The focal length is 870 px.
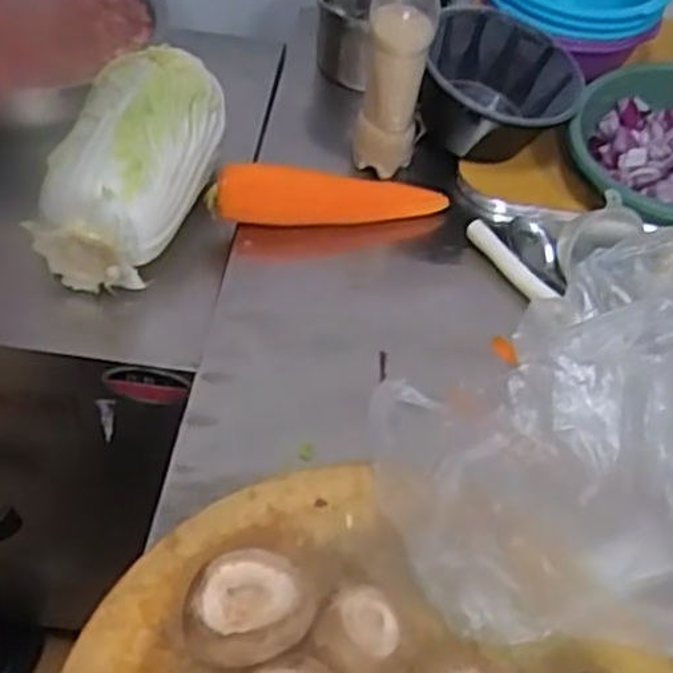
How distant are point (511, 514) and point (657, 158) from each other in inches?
18.41

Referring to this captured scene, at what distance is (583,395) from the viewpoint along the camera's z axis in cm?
50.1

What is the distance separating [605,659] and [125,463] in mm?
524

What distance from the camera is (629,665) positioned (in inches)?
20.08

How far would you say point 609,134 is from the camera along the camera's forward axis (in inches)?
33.43

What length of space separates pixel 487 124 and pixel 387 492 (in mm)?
439

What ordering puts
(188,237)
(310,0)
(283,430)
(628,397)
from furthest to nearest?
(310,0), (188,237), (283,430), (628,397)

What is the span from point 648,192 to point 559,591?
0.46 m

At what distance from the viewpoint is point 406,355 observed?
0.73 m

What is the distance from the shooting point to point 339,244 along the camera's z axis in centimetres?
81.6

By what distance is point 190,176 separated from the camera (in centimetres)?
75.6

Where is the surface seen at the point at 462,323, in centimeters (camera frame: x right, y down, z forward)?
(10.9, -1.1, 74.6)

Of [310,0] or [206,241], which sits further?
[310,0]

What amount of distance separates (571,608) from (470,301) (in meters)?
0.34

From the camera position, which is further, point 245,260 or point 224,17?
point 224,17

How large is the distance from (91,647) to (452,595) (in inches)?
7.97

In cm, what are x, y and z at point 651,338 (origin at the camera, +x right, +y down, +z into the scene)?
(20.5, 0.1, 56.0)

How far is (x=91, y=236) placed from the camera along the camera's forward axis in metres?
0.68

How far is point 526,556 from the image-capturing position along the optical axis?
47.9cm

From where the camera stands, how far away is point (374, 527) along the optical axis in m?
0.55

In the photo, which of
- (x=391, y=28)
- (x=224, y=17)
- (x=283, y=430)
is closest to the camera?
(x=283, y=430)

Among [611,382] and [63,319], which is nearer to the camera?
[611,382]

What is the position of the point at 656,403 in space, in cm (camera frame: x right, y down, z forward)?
(18.1, 3.8, 48.8)
